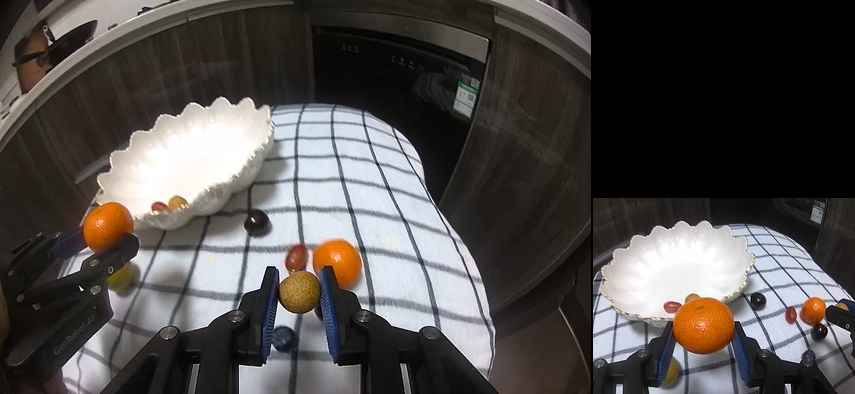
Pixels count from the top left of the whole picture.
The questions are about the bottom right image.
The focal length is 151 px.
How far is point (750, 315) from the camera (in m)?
0.234
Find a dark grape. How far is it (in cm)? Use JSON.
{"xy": [758, 300], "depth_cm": 23.0}
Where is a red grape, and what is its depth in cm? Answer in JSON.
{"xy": [671, 306], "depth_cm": 23.5}
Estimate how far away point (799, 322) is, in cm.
20.9
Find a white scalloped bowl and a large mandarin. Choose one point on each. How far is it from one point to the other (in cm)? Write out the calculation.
White scalloped bowl: pixel (636, 257), depth ≈ 32.3 cm
Large mandarin: pixel (703, 325), depth ≈ 9.5 cm
Offset in the image plane ≈ 18.1 cm
Depth offset = 32.3 - 9.5 = 22.8 cm
Straight-line distance = √(offset in the image plane² + depth offset²) = √(18.1² + 22.8²) = 29.1 cm
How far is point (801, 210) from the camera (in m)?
0.421
